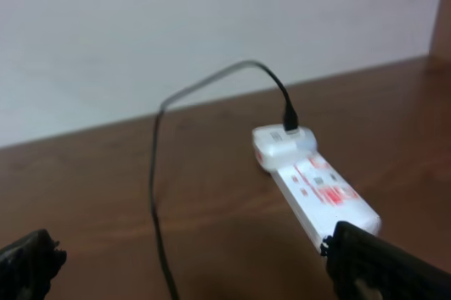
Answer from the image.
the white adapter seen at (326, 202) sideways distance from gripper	141 millimeters right.
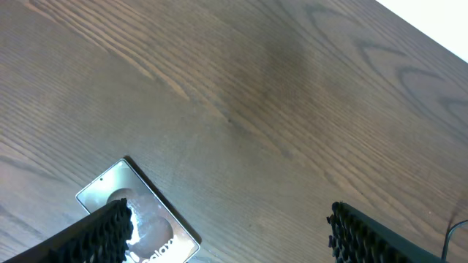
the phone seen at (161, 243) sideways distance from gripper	99 millimeters left.
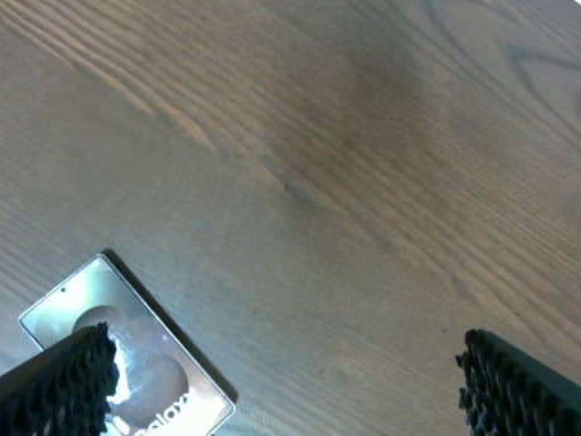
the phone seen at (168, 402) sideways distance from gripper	99 millimeters left.
